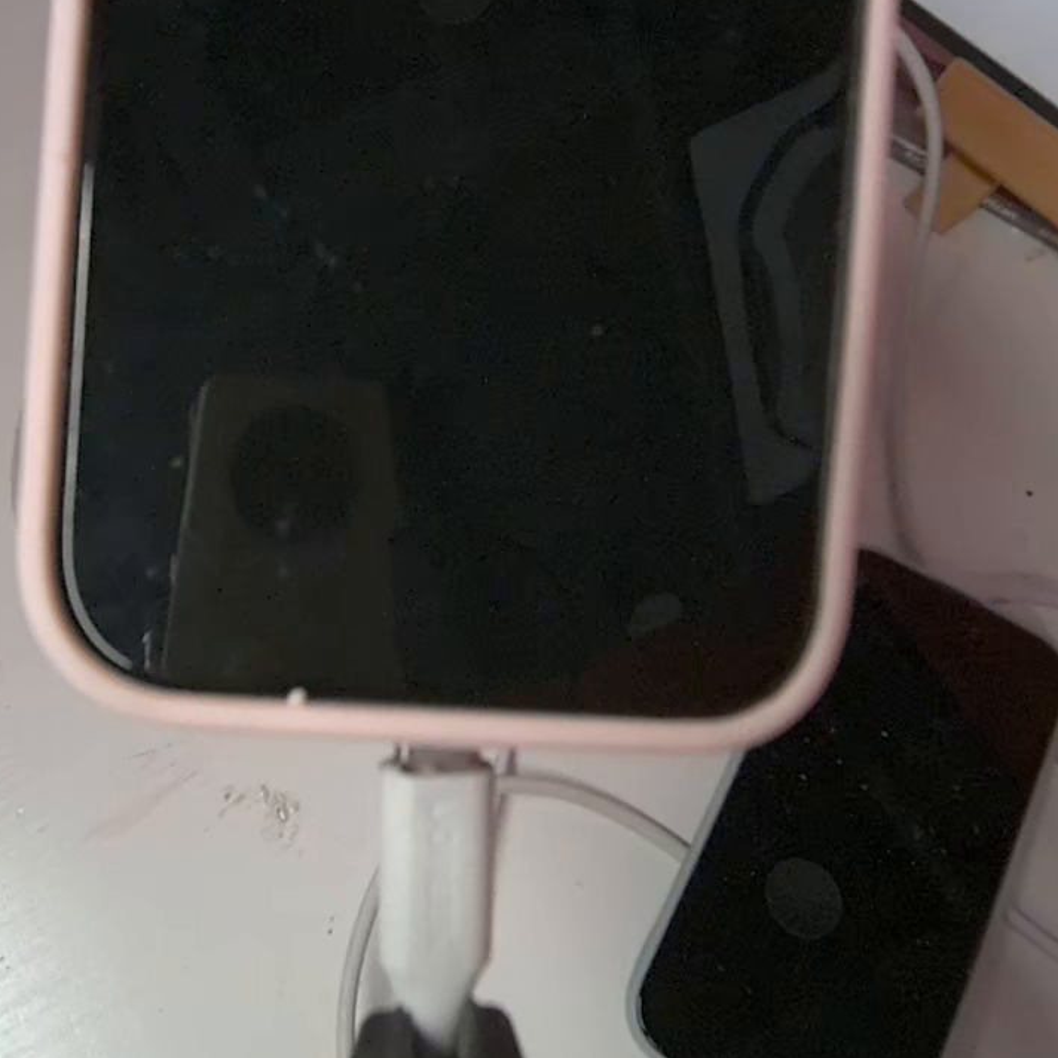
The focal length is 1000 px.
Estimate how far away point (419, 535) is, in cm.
8.3
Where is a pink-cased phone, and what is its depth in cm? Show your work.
Position in the image: (448, 244)
Opposite edges: (45, 155), (881, 196)
Size in pixels = √((881 − 45)² + (196 − 155)²) = 837 px
Real size ≈ 7.0 cm
Distance = focal length × real size / size in pixels = 1000 × 7.0 / 837 = 8.4 cm
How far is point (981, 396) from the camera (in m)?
0.349
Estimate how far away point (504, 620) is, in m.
0.083
